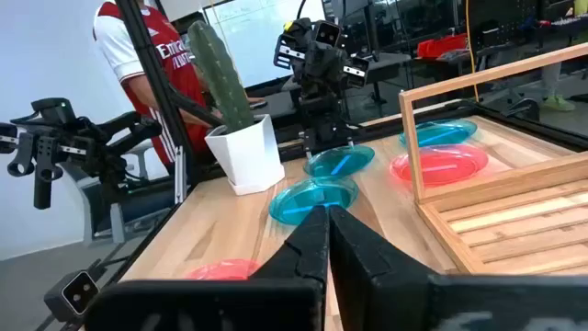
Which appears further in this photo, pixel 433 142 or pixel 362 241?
pixel 433 142

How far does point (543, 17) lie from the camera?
2.068 metres

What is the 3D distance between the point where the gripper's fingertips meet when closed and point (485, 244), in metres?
0.301

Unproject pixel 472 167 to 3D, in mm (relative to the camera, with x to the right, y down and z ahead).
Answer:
(286, 3, 489)

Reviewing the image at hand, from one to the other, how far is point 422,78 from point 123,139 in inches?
127.93

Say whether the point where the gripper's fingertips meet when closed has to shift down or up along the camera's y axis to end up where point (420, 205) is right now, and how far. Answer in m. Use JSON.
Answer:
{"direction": "down", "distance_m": 0.034}

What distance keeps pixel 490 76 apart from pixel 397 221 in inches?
8.32

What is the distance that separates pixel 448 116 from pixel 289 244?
2.540 feet

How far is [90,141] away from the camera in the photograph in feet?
2.417

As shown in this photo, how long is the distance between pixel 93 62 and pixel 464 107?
265.0 centimetres

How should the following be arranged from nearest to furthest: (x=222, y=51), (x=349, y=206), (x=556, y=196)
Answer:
1. (x=556, y=196)
2. (x=349, y=206)
3. (x=222, y=51)

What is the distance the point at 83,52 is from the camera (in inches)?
89.80

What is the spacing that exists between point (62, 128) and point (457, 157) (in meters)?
0.872

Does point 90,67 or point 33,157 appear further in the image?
point 90,67

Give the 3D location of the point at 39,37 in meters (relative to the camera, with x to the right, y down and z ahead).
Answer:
(-1.958, -0.971, 2.223)

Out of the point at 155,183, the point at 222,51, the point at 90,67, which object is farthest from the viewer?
the point at 90,67

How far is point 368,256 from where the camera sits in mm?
67

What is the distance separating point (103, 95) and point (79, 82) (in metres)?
0.194

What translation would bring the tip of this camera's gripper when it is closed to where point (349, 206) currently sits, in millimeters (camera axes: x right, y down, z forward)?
(71, 47, 377)

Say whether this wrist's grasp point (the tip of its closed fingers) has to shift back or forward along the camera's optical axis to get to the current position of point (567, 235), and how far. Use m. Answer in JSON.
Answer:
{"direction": "forward", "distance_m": 0.199}

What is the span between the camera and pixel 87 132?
75.0 cm

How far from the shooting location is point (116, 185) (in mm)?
833

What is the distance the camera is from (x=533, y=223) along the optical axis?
336 mm

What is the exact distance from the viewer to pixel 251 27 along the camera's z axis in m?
3.201

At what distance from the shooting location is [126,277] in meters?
0.461

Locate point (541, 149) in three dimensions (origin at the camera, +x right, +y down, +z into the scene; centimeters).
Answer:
(40.0, -2.8, 48.7)

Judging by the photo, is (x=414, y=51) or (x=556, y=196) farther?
(x=414, y=51)
